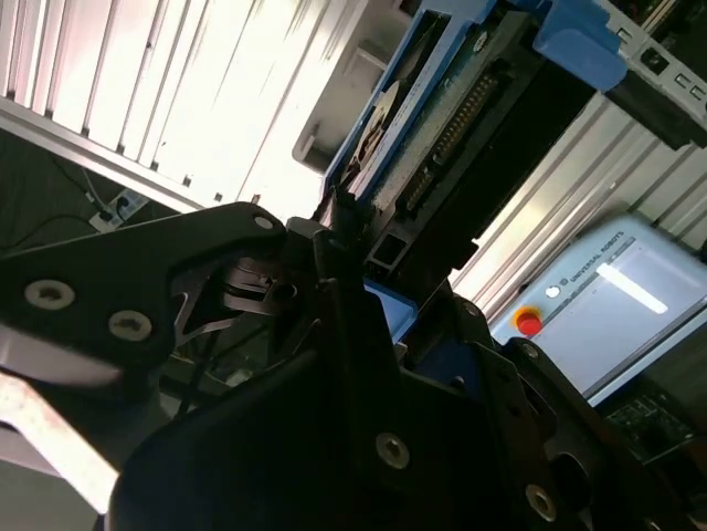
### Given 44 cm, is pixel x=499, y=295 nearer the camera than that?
no

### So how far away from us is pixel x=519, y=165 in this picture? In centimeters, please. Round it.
11 cm

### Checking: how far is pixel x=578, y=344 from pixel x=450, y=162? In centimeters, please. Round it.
58 cm

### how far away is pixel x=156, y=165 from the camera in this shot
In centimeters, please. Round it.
51 cm

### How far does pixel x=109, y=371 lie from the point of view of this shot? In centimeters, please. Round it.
6 cm

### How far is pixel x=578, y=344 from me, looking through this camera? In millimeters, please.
594 mm

